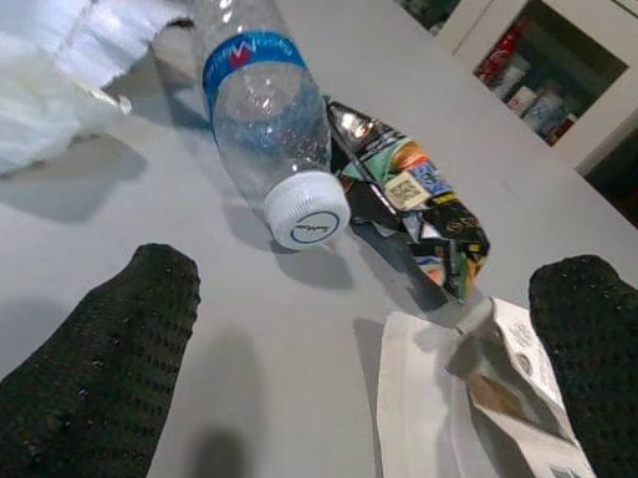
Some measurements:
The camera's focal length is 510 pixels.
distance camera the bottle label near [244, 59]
It's roughly 7.9 in from the lens.
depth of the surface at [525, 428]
The camera is 6.2 in from the surface at [525, 428].
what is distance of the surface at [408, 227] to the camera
Looks like 8.3 in.
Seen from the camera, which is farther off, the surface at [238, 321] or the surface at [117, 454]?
The surface at [238, 321], by depth.
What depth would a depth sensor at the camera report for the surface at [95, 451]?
Around 2.4 in.
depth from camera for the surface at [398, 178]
The depth is 8.9 in.
